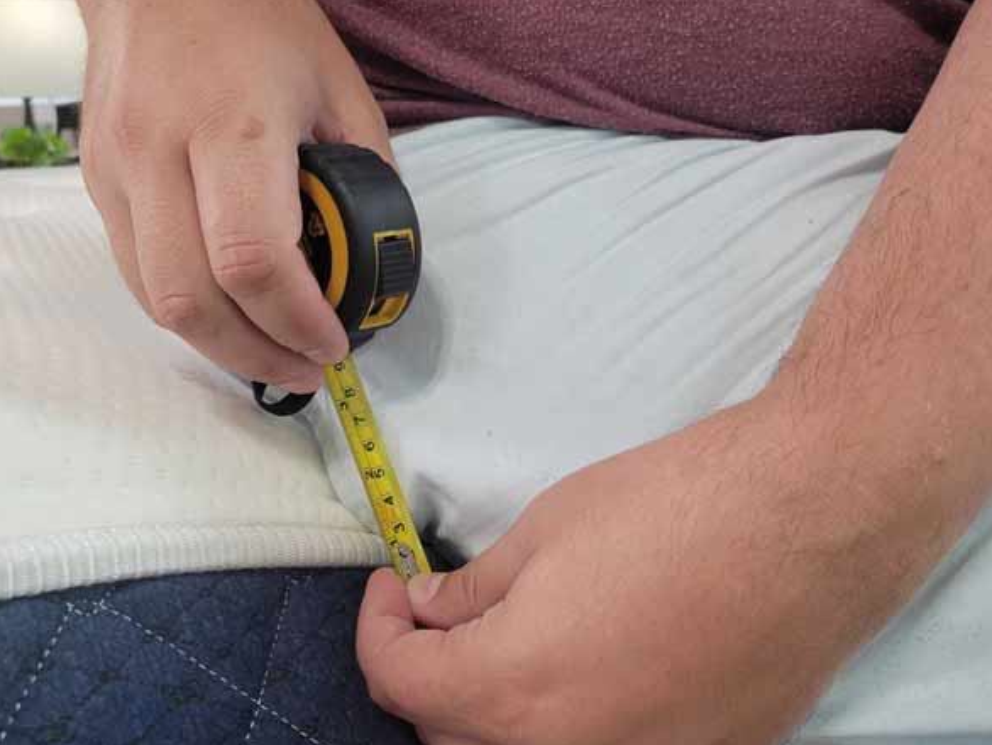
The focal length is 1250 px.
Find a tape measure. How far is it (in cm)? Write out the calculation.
Position in the image: (366, 303)
Endpoints: (346, 144), (403, 578)
Span in pixels = √((403 - 346)² + (578 - 144)²) = 438 px
True span ≈ 16.0 cm
Distance from the camera = focal length · true span / span in pixels = 1250 · 16.0 / 438 = 45.7 cm
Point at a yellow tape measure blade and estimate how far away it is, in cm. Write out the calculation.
Position in the image: (376, 468)
Endpoints: (336, 363), (413, 574)
Span in pixels = √((413 - 336)² + (574 - 363)²) = 225 px
True span ≈ 8.9 cm
Distance from the camera = focal length · true span / span in pixels = 1250 · 8.9 / 225 = 49.4 cm
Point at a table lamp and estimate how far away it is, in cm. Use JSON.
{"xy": [12, 49], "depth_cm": 241.8}
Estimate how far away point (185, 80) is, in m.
0.466
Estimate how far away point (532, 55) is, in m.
0.550
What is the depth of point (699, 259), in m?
0.494
